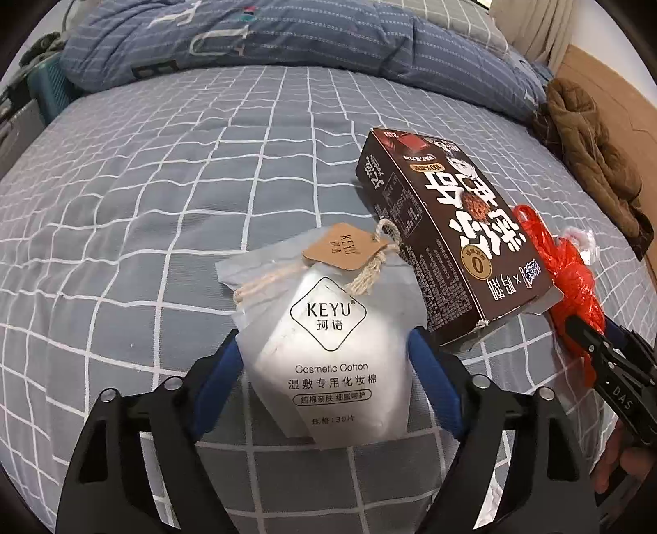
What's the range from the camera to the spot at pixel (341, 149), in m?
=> That's 0.236 metres.
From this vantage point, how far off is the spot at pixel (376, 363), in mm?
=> The depth is 97 millimetres.
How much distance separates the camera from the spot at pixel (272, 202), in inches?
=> About 7.0 inches from the camera.
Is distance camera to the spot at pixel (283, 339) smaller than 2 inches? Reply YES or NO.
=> NO
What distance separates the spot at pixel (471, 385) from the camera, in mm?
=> The spot at pixel (471, 385) sits about 68 millimetres away.
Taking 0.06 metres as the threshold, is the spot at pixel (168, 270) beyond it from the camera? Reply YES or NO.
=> YES
